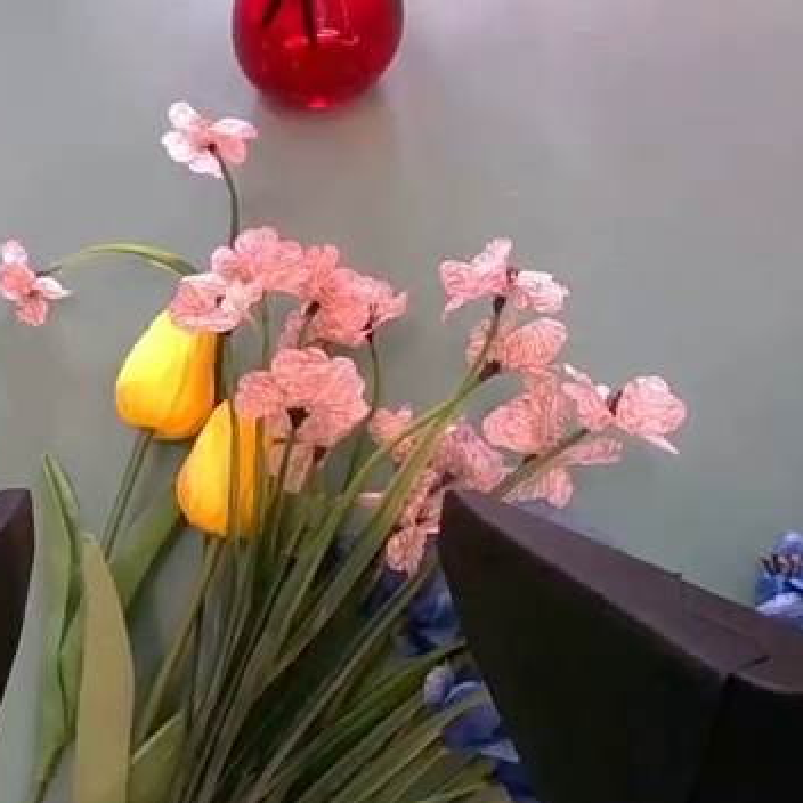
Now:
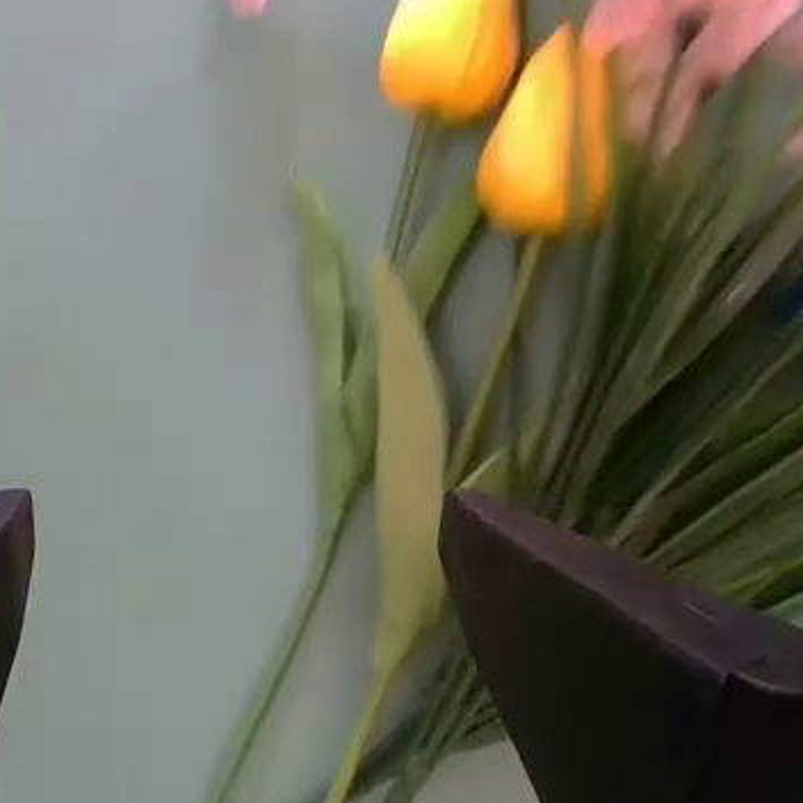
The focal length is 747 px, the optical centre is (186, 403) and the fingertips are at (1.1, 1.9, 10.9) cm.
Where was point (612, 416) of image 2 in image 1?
[248, 689]
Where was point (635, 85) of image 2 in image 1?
[272, 444]
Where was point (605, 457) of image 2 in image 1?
[245, 723]
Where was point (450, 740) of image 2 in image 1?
out of view
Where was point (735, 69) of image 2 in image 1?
[334, 443]
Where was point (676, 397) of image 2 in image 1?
[296, 676]
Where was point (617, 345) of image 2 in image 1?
[254, 630]
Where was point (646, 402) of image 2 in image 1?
[273, 681]
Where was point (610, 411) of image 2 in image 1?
[247, 685]
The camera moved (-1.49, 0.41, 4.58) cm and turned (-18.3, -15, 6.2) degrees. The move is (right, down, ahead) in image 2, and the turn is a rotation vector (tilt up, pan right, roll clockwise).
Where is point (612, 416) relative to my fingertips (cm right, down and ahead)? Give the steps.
In image 1: (248, 689)
Lens distortion: small
With the camera's turn undone = (248, 689) rotated by (18.3, 15, -6.2) degrees = (462, 427)
Disparity in x = 462 - 612 = -150 px
Pixels from centre = 462 - 186 = 276 px
Depth = (focal length * move right - pixels from centre * move ahead) / disparity = (747 * (-1.49) - 276 * 4.58) / (-150) = (-1113.03 - 1264.08) / (-150) = -2377.11 / (-150) = 15.8 cm
Right of the camera = (x - centre x) * depth / focal length = (612 - 186) * 15.8 / 747 = 9.0 cm
Down from the camera = (y - centre y) * depth / focal length = (416 - 403) * 15.8 / 747 = 0.3 cm
Offset = (right, down, depth) - fingertips = (9.0, 0.3, 15.8) - (1.1, 1.9, 10.9) = (7.9, -1.6, 4.9) cm
Between the fingers? no
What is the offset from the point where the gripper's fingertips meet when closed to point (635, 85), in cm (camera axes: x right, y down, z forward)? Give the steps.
In image 1: (272, 444)
Lens distortion: small
With the camera's turn undone = (272, 444) rotated by (18.3, 15, -6.2) degrees = (481, 171)
Disparity in x = 481 - 635 = -154 px
Pixels from centre = 481 - 186 = 295 px
Depth = (focal length * move right - pixels from centre * move ahead) / disparity = (747 * (-1.49) - 295 * 4.58) / (-154) = (-1113.03 - 1351.1) / (-154) = -2464.13 / (-154) = 16.0 cm
Right of the camera ≈ 9.8 cm
Down from the camera ≈ -6.9 cm
Offset = (right, down, depth) - fingertips = (9.8, -6.9, 16.0) - (1.1, 1.9, 10.9) = (8.7, -8.8, 5.1) cm
Between the fingers? no
